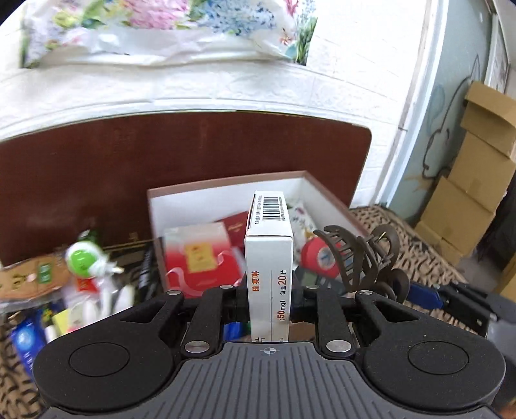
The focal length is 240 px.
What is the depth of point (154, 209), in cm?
35.8
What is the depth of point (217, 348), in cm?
6.0
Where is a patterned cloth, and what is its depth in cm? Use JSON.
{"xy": [156, 31], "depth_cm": 21.6}
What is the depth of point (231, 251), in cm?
35.8
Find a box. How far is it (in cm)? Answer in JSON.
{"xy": [269, 239], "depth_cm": 8.0}
